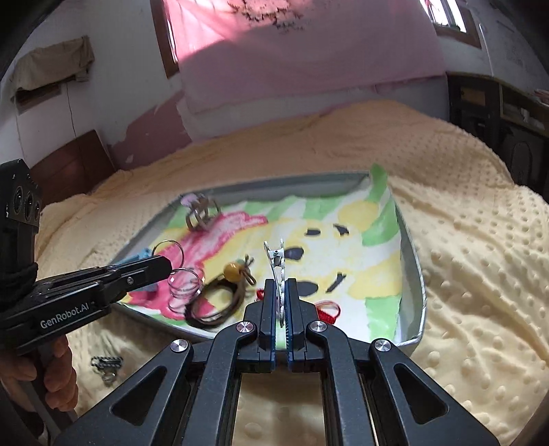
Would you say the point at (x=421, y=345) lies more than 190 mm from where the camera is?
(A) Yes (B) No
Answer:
B
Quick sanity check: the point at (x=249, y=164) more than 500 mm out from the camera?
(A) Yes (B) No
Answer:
A
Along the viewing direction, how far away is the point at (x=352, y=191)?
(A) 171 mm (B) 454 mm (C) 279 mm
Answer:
C
